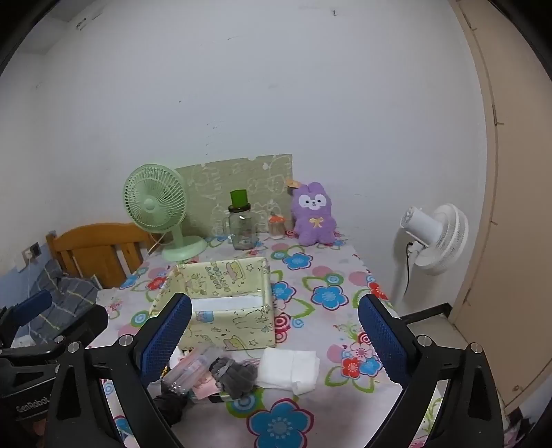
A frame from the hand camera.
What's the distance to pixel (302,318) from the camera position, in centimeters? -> 38.1
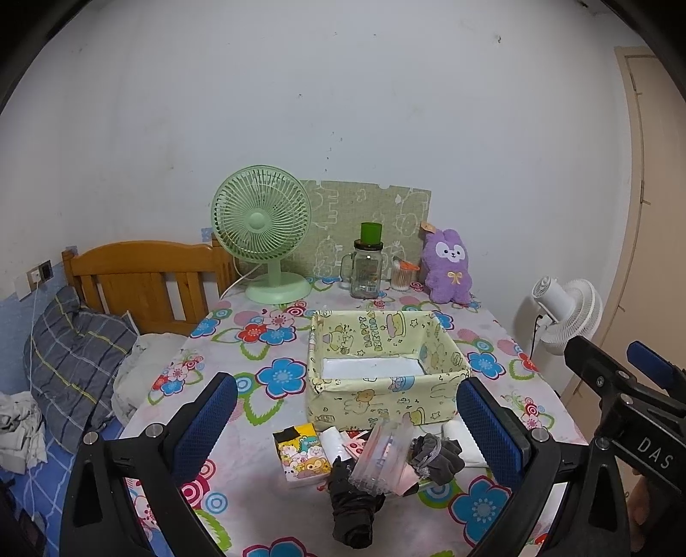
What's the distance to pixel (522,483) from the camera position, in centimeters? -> 4.4
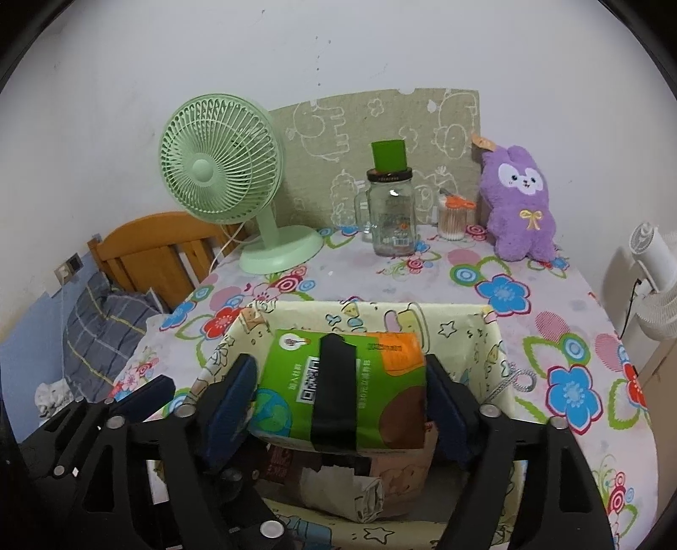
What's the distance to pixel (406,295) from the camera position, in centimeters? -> 33.9
